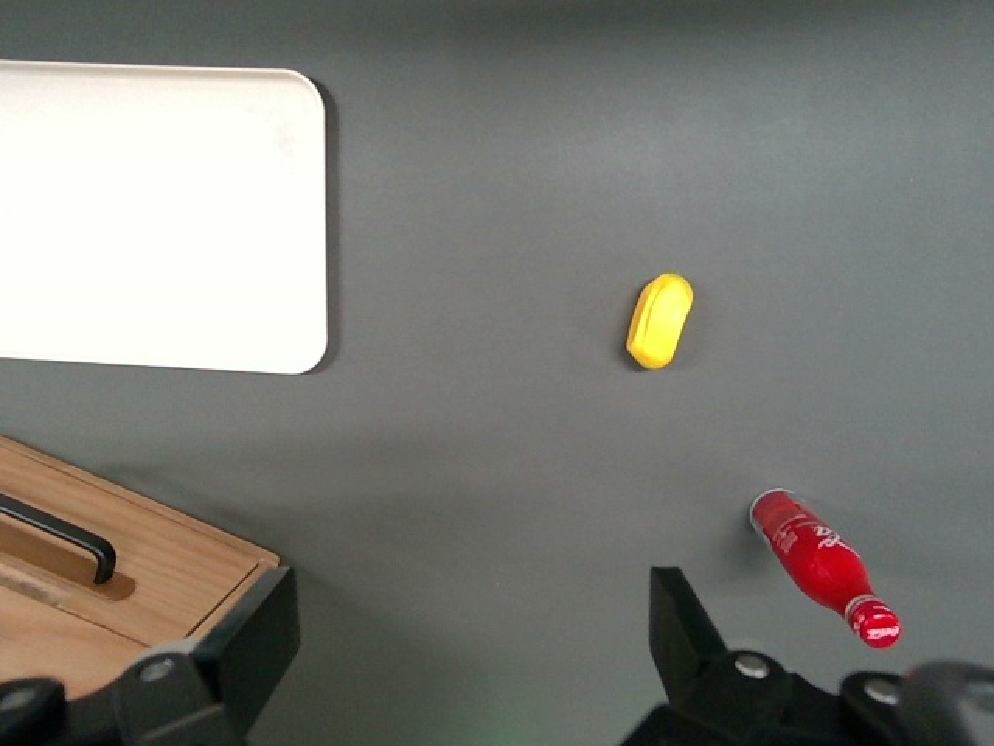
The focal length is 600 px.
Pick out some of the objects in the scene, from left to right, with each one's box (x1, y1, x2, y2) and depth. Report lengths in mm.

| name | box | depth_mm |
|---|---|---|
| white tray | [0, 61, 328, 373] | 543 |
| wooden box | [0, 437, 278, 699] | 518 |
| yellow block | [626, 274, 693, 368] | 495 |
| red bottle | [750, 490, 901, 648] | 453 |

